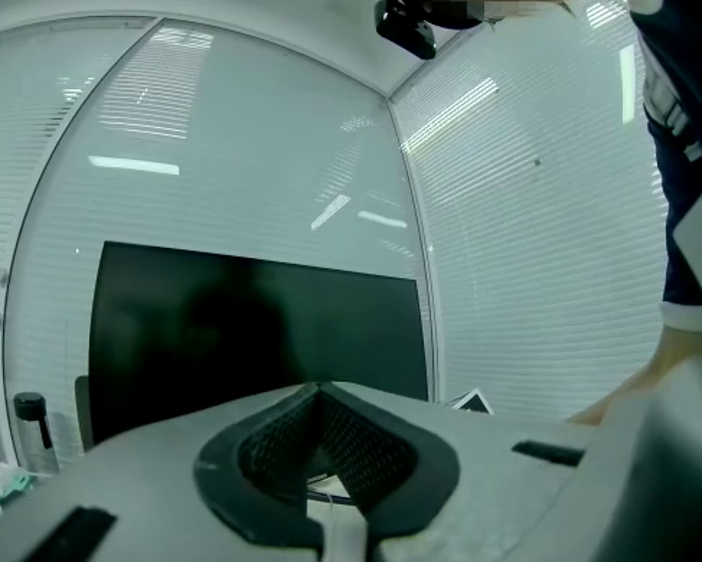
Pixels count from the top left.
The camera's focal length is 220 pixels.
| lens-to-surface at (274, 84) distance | 640 millimeters. |
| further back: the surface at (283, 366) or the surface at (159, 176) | The surface at (159, 176). |
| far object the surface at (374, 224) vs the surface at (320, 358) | The surface at (374, 224). |
